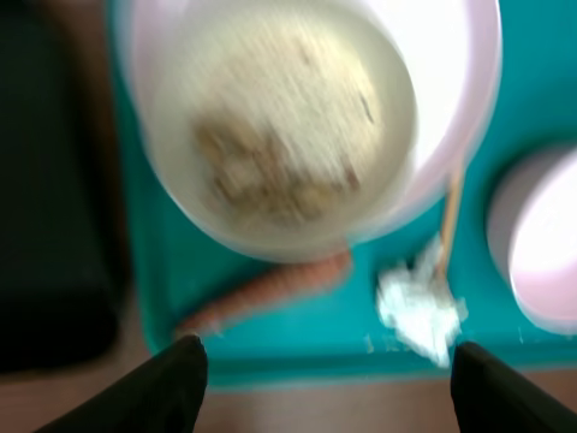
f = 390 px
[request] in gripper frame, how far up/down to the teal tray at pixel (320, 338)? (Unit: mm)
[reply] It's 126 mm down in the gripper's frame.
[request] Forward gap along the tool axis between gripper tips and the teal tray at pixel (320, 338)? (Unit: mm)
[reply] 139 mm more.
